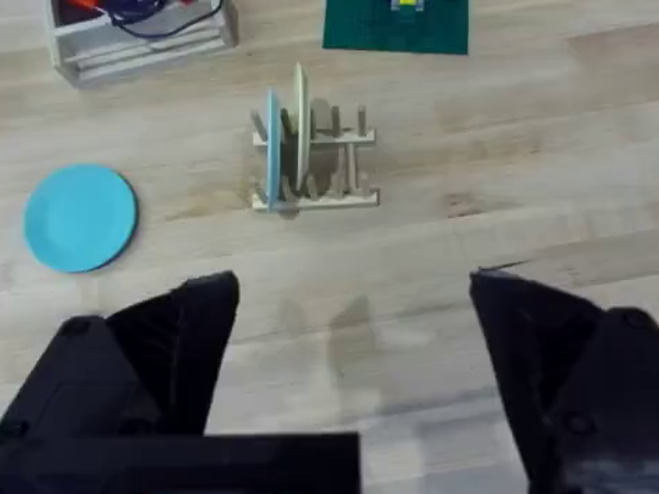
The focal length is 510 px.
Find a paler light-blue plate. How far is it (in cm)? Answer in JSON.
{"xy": [81, 205], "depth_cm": 53.0}
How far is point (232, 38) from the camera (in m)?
0.560
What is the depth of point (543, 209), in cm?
52.3
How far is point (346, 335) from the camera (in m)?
0.500
